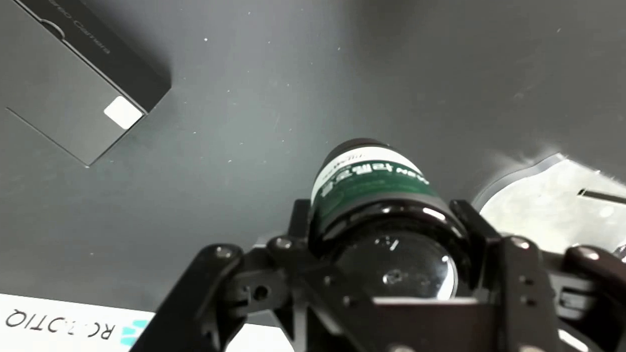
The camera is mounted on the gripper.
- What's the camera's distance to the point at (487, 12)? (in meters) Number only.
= 0.393
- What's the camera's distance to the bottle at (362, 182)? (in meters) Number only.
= 0.143
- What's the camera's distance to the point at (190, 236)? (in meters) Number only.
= 0.561
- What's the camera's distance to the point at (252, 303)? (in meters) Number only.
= 0.115
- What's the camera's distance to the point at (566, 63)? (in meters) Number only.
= 0.425
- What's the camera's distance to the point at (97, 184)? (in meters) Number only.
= 0.505
